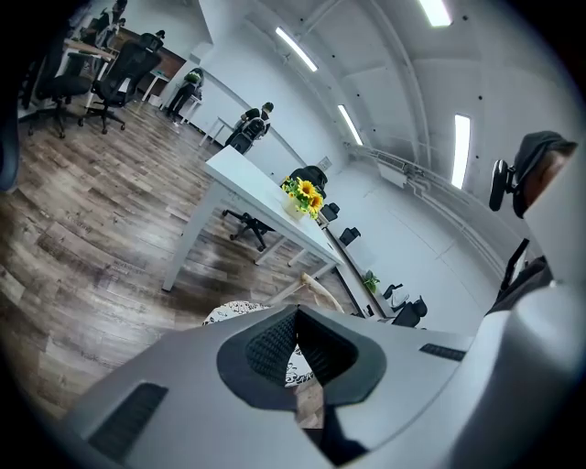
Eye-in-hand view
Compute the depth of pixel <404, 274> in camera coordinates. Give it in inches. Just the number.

96.2

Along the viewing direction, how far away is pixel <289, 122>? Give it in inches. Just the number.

134.4

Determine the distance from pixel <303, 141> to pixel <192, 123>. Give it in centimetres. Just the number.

336.1

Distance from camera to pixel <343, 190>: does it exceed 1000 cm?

No.

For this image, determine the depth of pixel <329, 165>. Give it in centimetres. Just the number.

469.7

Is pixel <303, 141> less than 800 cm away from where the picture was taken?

Yes.

